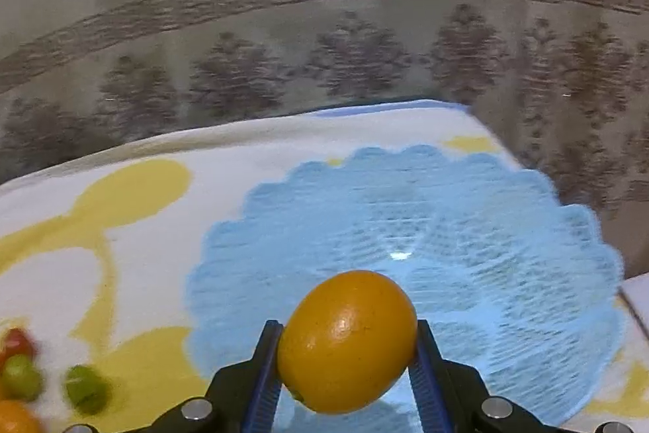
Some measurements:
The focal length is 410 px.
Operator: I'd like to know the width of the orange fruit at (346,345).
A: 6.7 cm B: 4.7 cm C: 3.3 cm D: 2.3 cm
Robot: C
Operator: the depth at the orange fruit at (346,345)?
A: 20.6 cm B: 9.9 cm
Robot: B
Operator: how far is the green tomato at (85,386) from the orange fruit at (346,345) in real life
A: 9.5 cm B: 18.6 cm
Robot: B
